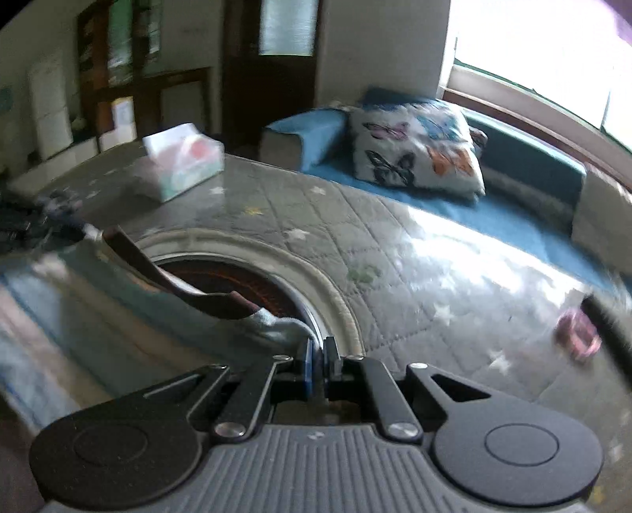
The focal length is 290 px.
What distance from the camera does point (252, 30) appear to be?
5.796ft

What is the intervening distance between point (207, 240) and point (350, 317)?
18.5 cm

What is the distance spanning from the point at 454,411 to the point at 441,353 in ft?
0.63

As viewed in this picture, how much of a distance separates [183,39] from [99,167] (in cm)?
230.9

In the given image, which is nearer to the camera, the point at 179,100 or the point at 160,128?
the point at 179,100

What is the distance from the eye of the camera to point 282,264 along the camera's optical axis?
0.30 meters

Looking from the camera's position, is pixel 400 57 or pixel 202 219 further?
pixel 400 57

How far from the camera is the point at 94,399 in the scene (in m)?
0.16

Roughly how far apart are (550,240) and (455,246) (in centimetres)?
127.2

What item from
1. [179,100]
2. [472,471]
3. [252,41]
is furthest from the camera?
[179,100]

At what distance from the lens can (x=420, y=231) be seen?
372 mm

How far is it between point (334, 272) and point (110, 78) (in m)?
4.67

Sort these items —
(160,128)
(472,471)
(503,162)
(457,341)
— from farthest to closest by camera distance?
(160,128) → (503,162) → (457,341) → (472,471)

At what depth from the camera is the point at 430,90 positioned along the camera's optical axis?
141.9 cm

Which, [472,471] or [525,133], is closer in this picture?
[472,471]

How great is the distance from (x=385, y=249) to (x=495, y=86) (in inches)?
89.05

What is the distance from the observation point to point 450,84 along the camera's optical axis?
5.707 feet

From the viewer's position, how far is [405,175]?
1.22 metres

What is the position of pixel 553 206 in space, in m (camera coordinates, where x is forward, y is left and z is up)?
(1.249, -1.375, 0.381)

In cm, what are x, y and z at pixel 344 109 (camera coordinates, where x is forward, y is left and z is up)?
(142.0, -15.9, 88.7)

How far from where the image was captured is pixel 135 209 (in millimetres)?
362

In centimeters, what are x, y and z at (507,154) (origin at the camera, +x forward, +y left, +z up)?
(127.7, -106.3, 65.9)

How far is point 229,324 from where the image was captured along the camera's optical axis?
0.514 feet
